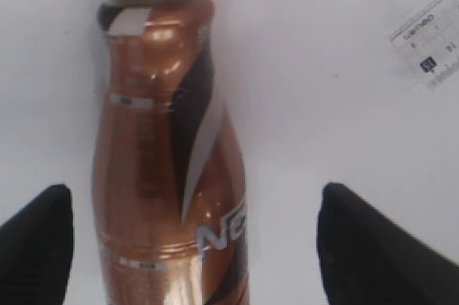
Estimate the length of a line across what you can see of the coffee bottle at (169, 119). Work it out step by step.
Physical span ~ 4.4 cm
Edges: (100, 122), (229, 117)
Span in the image = sqrt((229 - 100)**2 + (122 - 117)**2) = 129 px
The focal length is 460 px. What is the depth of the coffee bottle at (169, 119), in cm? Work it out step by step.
Depth = focal length * physical span / span in the image = 460 * 4.4 / 129 = 15.7 cm
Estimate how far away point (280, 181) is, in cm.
20.6
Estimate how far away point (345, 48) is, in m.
0.184
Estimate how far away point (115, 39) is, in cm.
13.9
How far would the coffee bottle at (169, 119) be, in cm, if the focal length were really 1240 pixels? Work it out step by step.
Depth = focal length * physical span / span in the image = 1240 * 4.4 / 129 = 42.3 cm
